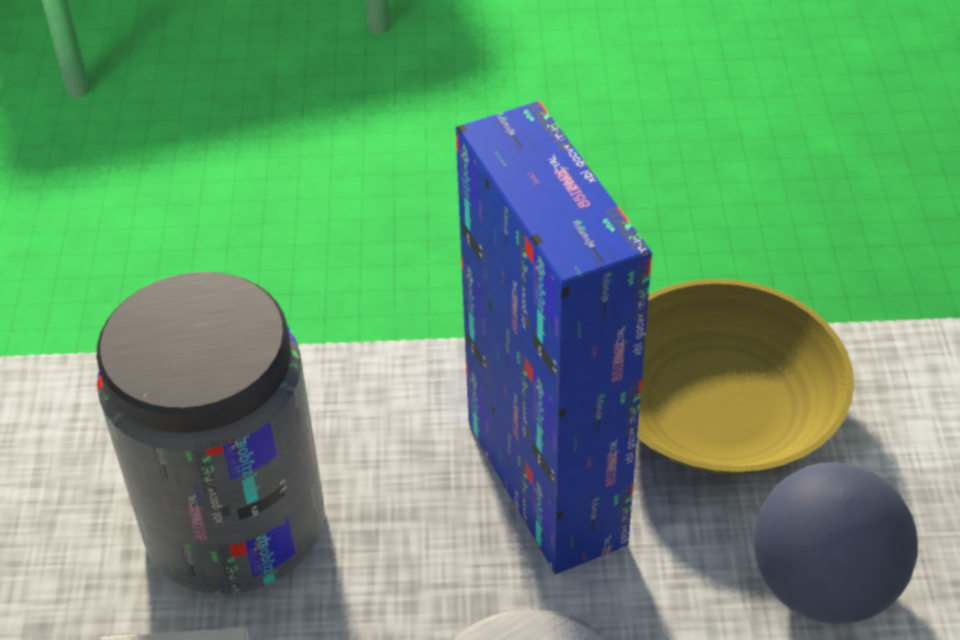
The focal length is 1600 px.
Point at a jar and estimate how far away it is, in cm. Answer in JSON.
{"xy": [212, 430], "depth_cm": 61.5}
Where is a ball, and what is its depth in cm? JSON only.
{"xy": [836, 543], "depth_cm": 63.4}
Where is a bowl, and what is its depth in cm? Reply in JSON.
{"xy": [739, 377], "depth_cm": 76.6}
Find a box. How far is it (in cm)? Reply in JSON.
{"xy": [551, 331], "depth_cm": 59.0}
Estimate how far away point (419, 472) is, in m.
0.74
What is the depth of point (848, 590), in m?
0.64
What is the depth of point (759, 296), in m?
0.77
